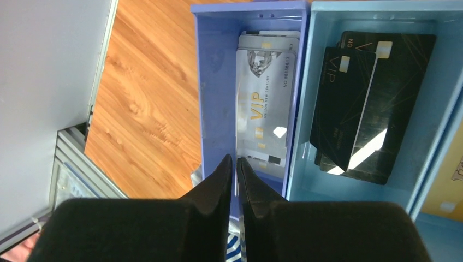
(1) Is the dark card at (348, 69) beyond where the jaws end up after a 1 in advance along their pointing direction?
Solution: yes
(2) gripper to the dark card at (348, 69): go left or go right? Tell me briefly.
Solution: Measured against the claw, the dark card at (348, 69) lies right.
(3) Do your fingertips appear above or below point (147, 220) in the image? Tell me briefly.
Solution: The fingertips appear above point (147, 220) in the image.
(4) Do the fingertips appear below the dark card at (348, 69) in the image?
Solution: Yes.
